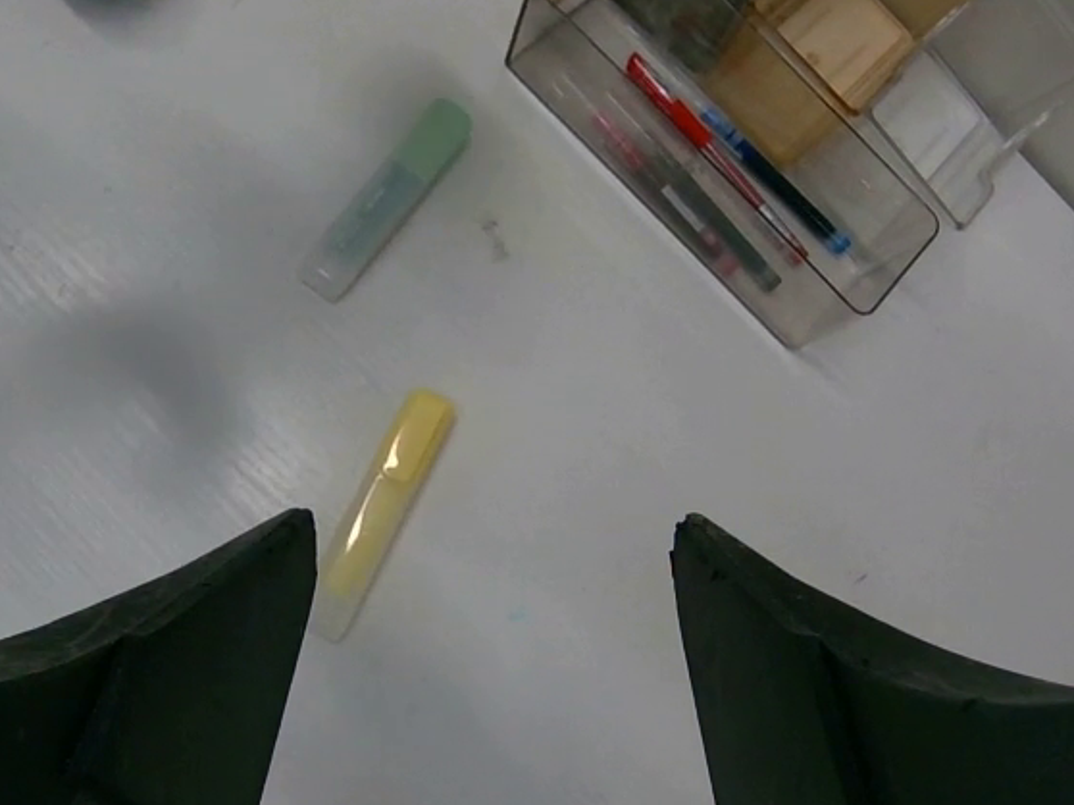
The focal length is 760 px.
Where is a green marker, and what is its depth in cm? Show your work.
Position in the image: (395, 191)
Endpoints: (314, 290), (461, 109)
Size in the image = sqrt((461 - 314)^2 + (290 - 109)^2) = 233 px
Real size ≈ 11.8 cm
Depth = focal length * real size / size in the image = 760 * 11.8 / 233 = 38.5 cm
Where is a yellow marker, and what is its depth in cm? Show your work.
Position in the image: (412, 445)
Endpoints: (316, 631), (436, 396)
Size in the image = sqrt((436 - 316)^2 + (631 - 396)^2) = 264 px
Real size ≈ 11.6 cm
Depth = focal length * real size / size in the image = 760 * 11.6 / 264 = 33.4 cm
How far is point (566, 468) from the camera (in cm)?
37.1
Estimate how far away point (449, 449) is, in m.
0.359
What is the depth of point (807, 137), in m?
0.402
